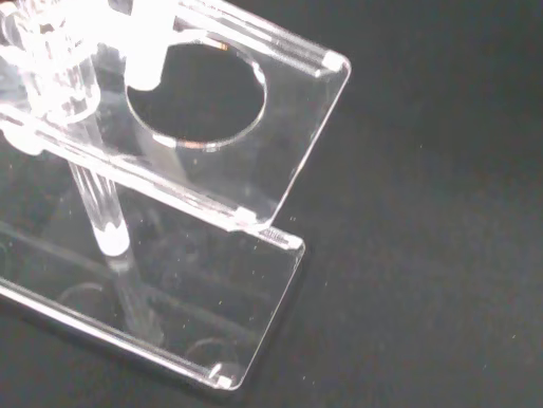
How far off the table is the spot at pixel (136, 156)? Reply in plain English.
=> Its height is 6.9 inches.
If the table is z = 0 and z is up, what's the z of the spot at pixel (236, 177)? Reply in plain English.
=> It's 7.0 inches up.
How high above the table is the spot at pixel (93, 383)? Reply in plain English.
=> It's 0.0 inches up.
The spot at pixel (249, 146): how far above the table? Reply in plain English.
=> It's 7.0 inches up.
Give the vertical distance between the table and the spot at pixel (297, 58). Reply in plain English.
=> It's 7.2 inches up.
